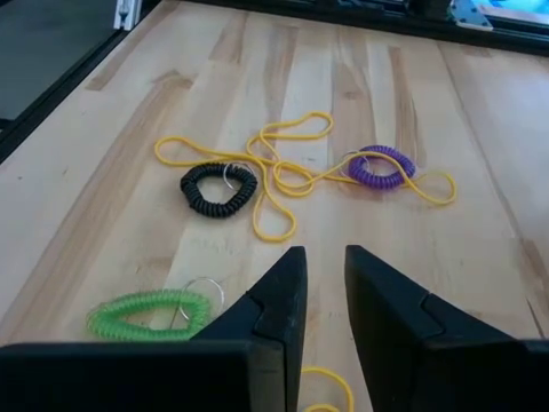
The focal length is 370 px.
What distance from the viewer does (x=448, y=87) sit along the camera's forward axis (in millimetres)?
400

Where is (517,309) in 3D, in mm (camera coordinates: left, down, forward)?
(-149, 63, 218)

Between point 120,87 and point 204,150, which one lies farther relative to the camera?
point 120,87

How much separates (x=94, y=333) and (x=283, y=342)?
171mm

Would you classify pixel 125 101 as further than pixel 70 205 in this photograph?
Yes

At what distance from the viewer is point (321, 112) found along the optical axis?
347 mm

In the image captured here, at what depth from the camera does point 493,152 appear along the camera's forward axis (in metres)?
0.325

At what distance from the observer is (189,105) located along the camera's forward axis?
33.8 cm

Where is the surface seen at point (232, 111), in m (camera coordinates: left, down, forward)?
(0.037, -0.084, 0.338)

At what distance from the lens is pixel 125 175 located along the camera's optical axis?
0.899 feet

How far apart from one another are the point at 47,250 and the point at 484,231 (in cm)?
28.6

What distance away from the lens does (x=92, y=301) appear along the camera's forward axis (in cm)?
20.7

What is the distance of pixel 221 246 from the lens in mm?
237

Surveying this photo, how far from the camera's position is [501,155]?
0.323 m

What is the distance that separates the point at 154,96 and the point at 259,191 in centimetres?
15.0

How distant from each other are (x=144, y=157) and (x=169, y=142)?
0.024 m

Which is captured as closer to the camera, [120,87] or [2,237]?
[2,237]
